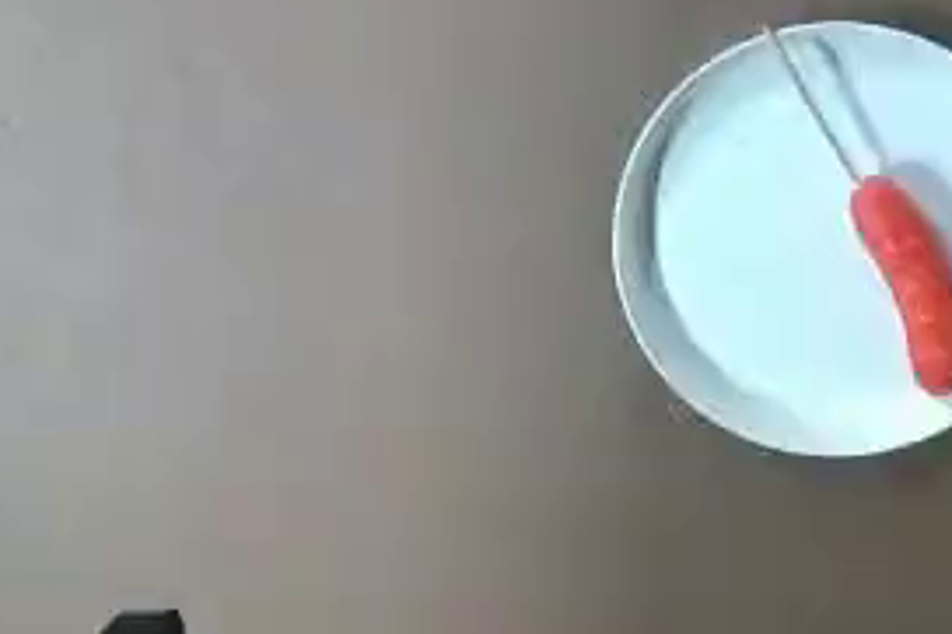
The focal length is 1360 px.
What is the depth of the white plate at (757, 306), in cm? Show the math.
Actual span: about 18.2 cm
Edge pixels: (836, 22), (836, 453)
Span in the image = 453 - 22 = 431 px
Distance = focal length * actual span / span in the image = 1360 * 18.2 / 431 = 57.4 cm
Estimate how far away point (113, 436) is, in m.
0.618
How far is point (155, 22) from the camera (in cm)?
58.5
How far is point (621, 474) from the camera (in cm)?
60.0
